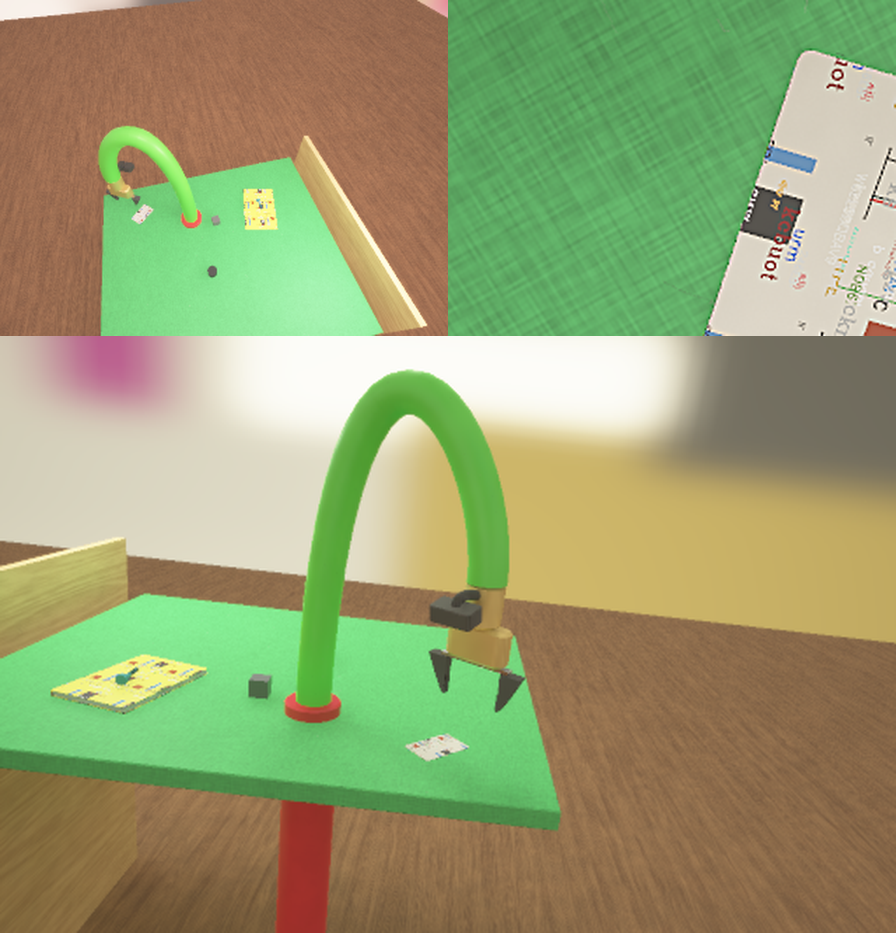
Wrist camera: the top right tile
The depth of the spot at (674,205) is 9.0 inches.
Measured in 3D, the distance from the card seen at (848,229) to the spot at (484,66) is 3.9 inches.
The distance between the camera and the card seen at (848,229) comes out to 9.1 inches.
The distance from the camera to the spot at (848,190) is 9.0 inches.
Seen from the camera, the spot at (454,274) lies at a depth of 9.2 inches.
